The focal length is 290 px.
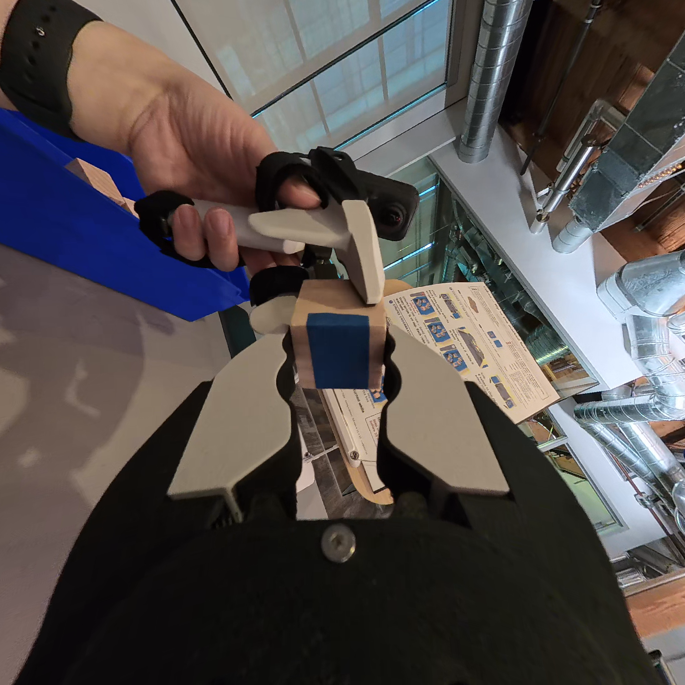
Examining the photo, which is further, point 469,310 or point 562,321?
point 562,321

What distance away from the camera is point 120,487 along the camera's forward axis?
0.063 meters

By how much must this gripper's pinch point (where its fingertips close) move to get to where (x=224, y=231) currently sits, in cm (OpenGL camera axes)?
(-6.5, 5.6, -1.6)

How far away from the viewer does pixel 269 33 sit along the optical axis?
214.2 centimetres

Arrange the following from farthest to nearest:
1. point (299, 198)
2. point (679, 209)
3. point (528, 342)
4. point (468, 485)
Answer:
point (528, 342), point (679, 209), point (299, 198), point (468, 485)

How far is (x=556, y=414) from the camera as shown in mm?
3395

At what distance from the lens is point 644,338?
84.36 inches

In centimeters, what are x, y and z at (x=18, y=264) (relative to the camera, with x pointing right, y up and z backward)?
(-27.2, 6.6, -24.1)

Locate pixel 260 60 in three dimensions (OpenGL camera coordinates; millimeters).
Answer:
(-642, 2212, -2254)

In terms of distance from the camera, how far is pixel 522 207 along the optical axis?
9.265 ft

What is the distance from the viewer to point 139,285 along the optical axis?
32.5 cm

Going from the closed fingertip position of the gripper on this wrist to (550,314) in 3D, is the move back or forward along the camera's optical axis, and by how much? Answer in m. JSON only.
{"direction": "forward", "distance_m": 2.389}

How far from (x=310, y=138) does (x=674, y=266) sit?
10.268 ft

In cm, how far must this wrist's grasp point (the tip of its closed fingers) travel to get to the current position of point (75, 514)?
23.0

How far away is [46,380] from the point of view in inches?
8.70

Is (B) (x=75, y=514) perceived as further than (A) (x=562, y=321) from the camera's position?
No

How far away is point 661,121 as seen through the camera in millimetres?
1467

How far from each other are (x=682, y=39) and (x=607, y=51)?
1270 mm

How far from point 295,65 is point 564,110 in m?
2.439

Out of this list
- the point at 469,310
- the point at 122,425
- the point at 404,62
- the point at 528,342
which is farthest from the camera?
the point at 528,342

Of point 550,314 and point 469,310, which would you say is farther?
point 550,314

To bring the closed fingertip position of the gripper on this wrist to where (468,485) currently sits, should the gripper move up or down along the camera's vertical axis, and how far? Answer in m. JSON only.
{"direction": "down", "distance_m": 0.038}

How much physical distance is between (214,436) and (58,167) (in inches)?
9.80

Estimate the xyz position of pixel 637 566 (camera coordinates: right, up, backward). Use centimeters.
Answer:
(333.7, -252.9, -325.2)

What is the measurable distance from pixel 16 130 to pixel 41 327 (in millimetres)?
235

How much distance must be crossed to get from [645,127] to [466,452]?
97.63 inches

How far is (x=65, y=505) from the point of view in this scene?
19.7cm
